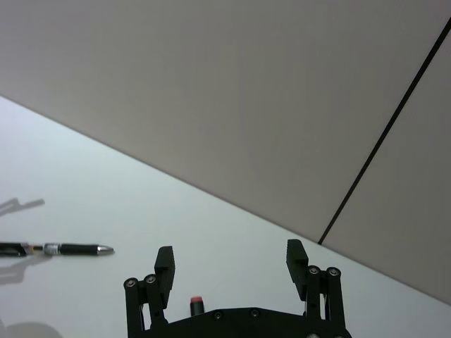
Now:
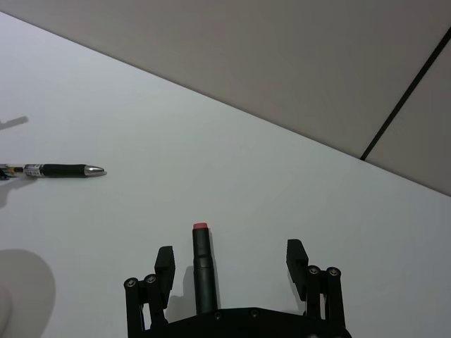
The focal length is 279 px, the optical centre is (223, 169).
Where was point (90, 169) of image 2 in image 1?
[101, 248]
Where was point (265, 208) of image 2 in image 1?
[246, 282]
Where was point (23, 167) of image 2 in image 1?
[43, 246]
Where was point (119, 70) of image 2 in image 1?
[123, 162]
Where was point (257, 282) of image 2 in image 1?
out of view
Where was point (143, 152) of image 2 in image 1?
[145, 234]
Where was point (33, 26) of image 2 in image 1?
[48, 120]
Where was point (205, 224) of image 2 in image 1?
[200, 297]
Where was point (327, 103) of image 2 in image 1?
[290, 200]
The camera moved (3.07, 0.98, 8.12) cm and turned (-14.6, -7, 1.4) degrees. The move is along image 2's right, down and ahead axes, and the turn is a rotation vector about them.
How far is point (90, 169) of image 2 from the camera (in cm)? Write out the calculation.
Same point in image 1: (101, 248)
Lens distortion: small
Corrected for the turn = (101, 248) rotated by (14.6, 7, -1.4) degrees = (145, 175)
Shift in x = 145 − 90 = 55 px
Pixels from centre = 145 − 223 = -78 px
Depth = (focal length × move right − pixels from centre × move ahead) / shift = (279 × 3.07 − (-78) × 8.12) / 55 = (856.53 − (-633.36)) / 55 = 1489.89 / 55 = 27.1 cm
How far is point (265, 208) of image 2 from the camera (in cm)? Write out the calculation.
Same point in image 1: (246, 282)
Lens distortion: small
Corrected for the turn = (246, 282) rotated by (14.6, 7, -1.4) degrees = (280, 206)
Shift in x = 280 − 265 = 15 px
Pixels from centre = 280 − 223 = 57 px
Depth = (focal length × move right − pixels from centre × move ahead) / shift = (279 × 3.07 − 57 × 8.12) / 15 = (856.53 − 462.84) / 15 = 393.69 / 15 = 26.2 cm
